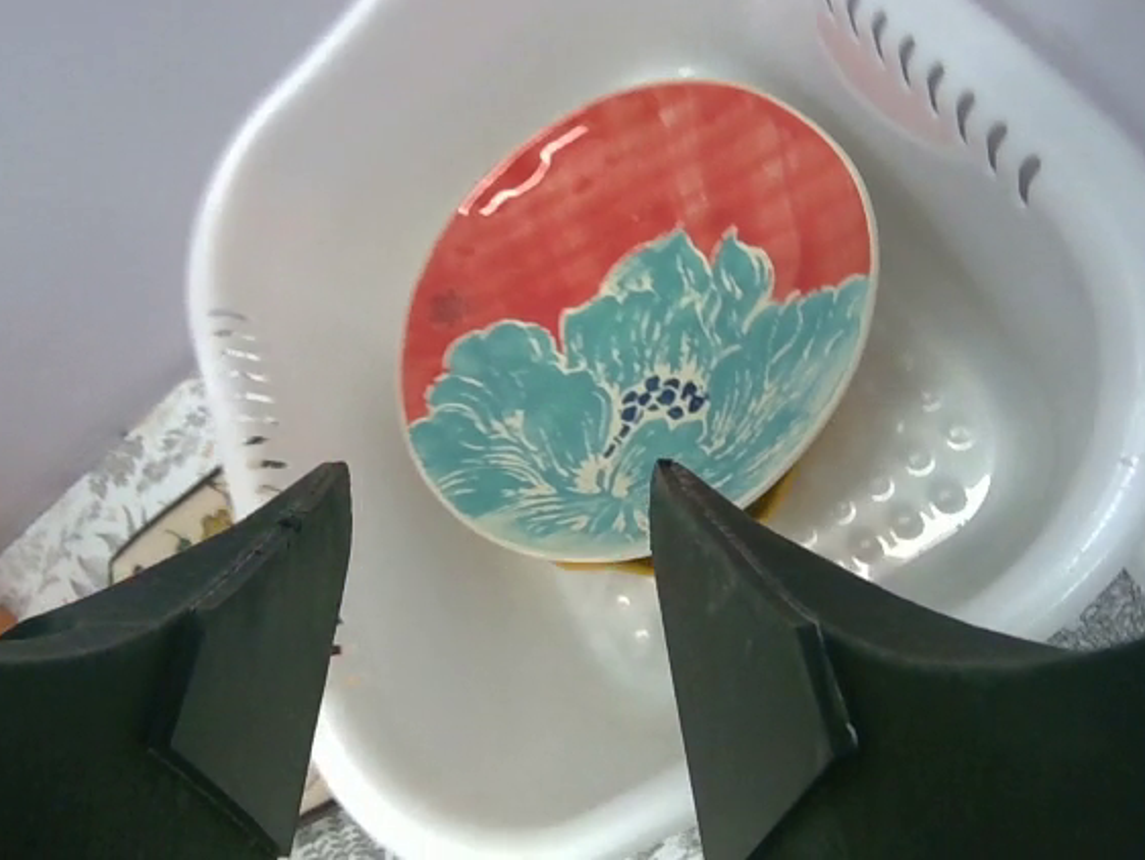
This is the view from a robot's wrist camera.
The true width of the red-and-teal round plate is 20.7 cm.
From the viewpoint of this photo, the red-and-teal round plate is 33.4 cm away.
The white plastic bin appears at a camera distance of 30.1 cm.
